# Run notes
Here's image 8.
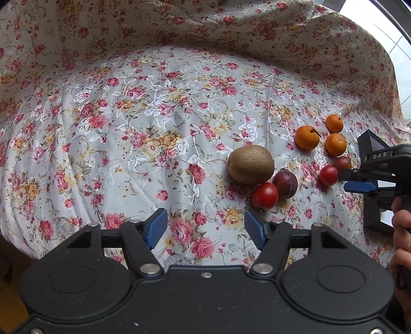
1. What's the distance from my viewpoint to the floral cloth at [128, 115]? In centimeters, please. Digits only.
26.2
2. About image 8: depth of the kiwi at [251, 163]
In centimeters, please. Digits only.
21.8
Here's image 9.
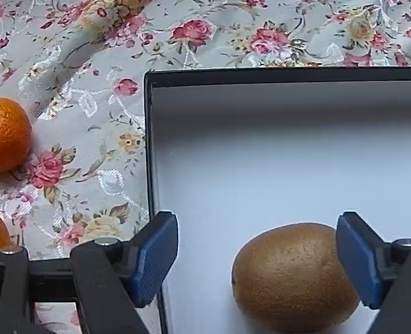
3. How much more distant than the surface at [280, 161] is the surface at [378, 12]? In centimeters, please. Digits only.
6.1
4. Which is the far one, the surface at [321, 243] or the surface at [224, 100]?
surface at [224, 100]
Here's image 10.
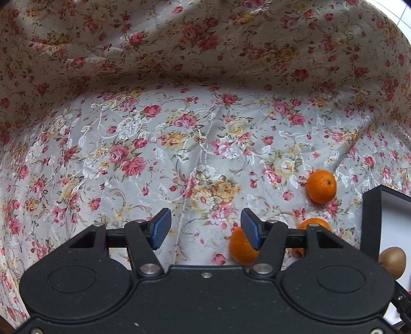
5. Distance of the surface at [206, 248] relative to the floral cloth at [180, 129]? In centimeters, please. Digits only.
14.9
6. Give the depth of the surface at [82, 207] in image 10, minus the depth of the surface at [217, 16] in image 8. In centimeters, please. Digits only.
-13.3
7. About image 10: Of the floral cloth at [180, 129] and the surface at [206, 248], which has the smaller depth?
surface at [206, 248]
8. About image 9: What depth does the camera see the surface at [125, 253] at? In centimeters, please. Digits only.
10.9
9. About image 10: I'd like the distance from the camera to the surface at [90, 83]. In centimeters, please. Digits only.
28.2
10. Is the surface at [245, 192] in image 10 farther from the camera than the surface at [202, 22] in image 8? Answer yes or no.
no
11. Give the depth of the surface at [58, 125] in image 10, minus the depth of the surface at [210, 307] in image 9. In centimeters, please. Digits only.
3.5
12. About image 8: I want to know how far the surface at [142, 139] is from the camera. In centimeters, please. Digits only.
24.8
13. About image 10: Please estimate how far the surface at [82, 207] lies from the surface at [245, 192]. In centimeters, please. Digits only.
19.3
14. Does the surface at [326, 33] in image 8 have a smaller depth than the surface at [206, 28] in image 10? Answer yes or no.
no
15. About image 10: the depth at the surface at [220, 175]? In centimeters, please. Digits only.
21.7
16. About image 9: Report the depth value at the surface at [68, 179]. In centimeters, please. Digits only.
23.3
